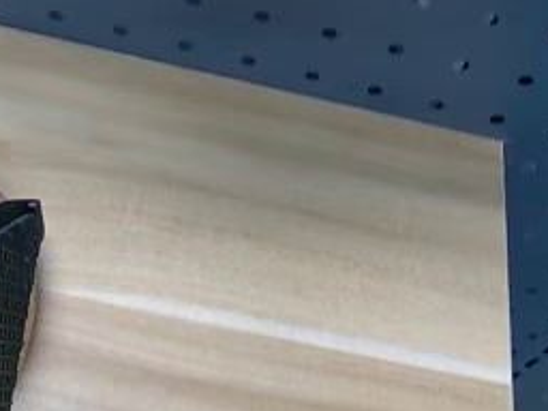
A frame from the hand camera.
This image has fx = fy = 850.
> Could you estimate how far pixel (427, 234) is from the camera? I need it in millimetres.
Roughly 297 mm from the viewpoint.
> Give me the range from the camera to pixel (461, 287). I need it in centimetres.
About 29.0 cm.
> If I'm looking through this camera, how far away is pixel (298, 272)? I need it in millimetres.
Pixel (298, 272) sits about 279 mm away.
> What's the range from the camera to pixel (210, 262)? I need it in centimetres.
It's roughly 27.3 cm from the lens.
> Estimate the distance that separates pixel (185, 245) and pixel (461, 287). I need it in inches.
Roughly 3.7 in in a straight line.
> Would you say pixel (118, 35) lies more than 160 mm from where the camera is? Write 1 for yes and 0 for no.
1
